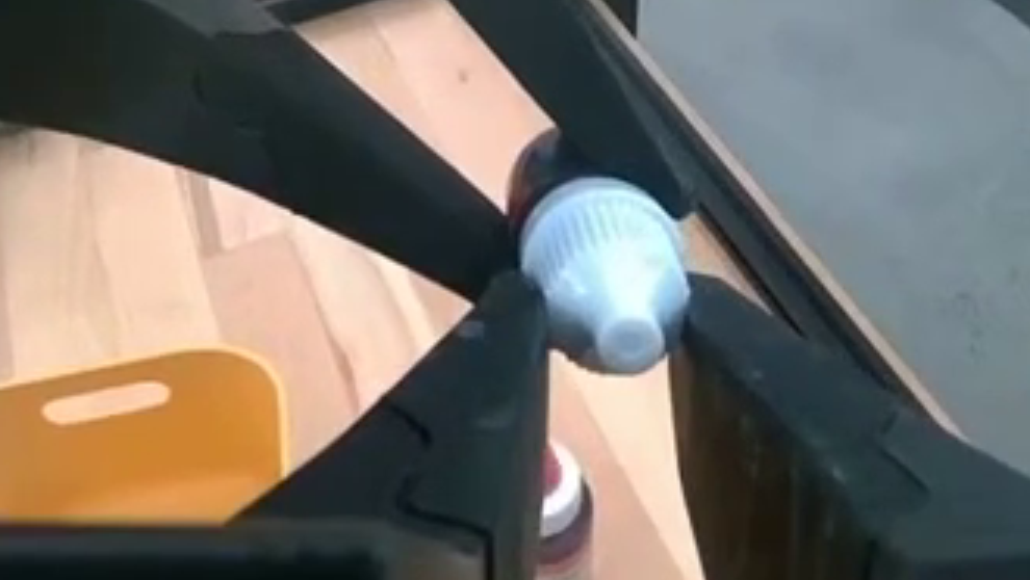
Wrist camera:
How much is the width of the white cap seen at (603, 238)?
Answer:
0.017m
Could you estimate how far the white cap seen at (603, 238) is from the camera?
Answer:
0.109m
